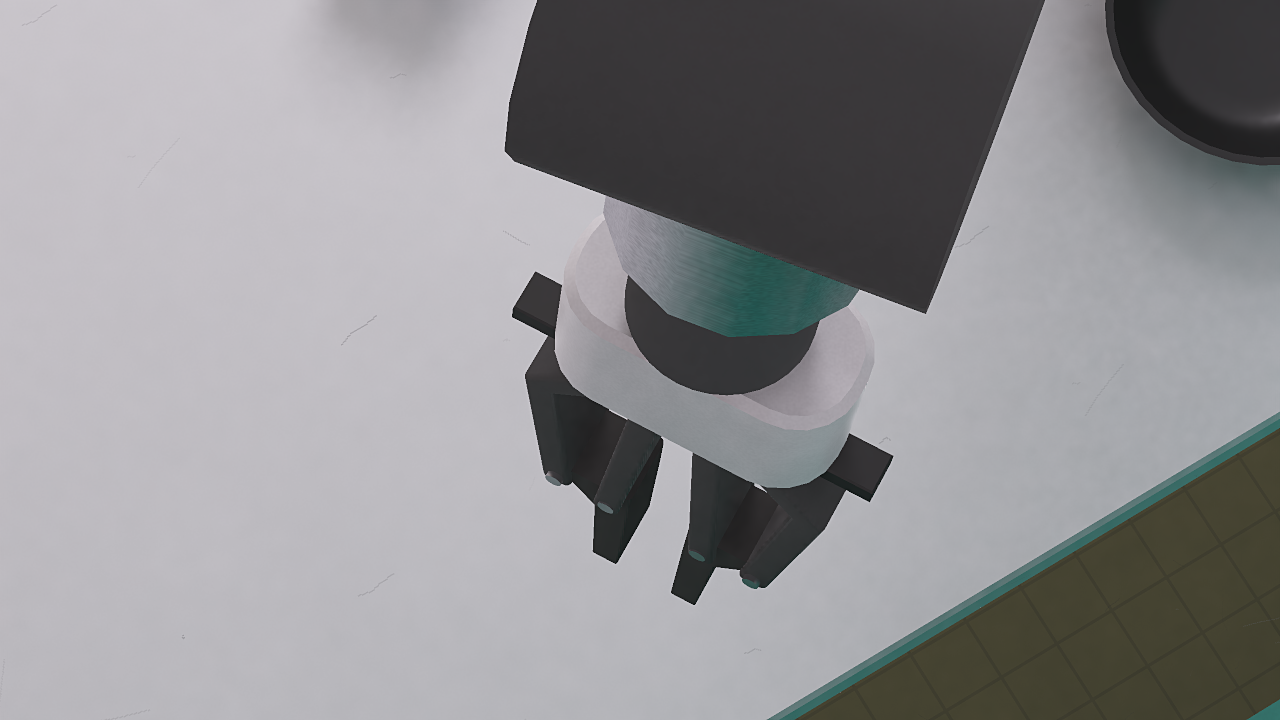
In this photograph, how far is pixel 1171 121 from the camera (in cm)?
120.5

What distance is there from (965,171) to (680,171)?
0.05 meters

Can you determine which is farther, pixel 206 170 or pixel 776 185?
pixel 206 170

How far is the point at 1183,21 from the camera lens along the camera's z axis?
1.24 m

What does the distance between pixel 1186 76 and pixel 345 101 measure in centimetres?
30.5

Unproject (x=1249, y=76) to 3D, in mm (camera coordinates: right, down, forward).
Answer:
(221, -103, 1230)

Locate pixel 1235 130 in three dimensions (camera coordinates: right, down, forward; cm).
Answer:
(21.4, -8.3, 122.0)

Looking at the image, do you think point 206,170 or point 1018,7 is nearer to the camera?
point 1018,7

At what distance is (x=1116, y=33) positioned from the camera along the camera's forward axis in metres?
1.21

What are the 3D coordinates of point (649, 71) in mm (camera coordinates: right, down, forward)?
(2, -52, 611)

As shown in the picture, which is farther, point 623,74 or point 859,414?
point 859,414

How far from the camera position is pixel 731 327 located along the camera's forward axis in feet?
2.27

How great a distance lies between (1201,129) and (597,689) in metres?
0.29

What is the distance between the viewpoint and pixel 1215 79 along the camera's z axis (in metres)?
1.23

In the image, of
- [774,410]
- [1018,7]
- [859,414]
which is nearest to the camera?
[1018,7]

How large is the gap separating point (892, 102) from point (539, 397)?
231mm

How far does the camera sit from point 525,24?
123.8 cm

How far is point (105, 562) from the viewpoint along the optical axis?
1.19 m

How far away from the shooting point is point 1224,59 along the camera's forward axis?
123.1cm

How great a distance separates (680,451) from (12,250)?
25.0 cm

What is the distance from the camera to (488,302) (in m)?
1.21

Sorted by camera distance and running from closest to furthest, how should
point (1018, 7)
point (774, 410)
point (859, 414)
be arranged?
point (1018, 7)
point (774, 410)
point (859, 414)

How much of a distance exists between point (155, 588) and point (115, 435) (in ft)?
0.19
